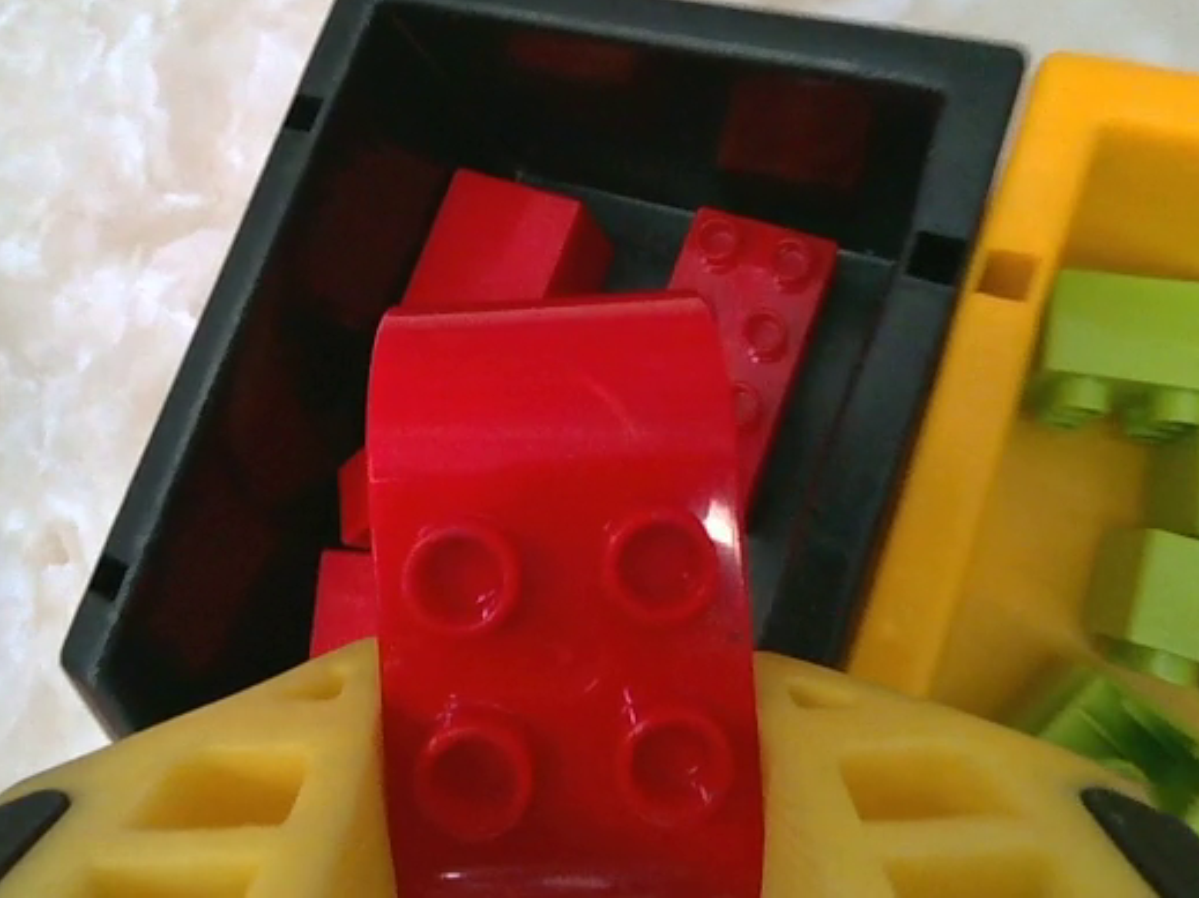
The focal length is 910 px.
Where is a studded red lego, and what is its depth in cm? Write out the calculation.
Pixel: (567, 656)
Edges: (380, 613), (745, 594)
Apparent size = sqrt((745 - 380)^2 + (613 - 594)^2) = 365 px
Physical size: about 3.0 cm
Distance from the camera = focal length * physical size / apparent size = 910 * 3.0 / 365 = 7.5 cm
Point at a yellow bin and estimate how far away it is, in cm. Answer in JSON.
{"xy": [1142, 171], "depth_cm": 12.9}
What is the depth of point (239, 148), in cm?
27.1
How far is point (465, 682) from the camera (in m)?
0.07
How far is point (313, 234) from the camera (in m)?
0.17
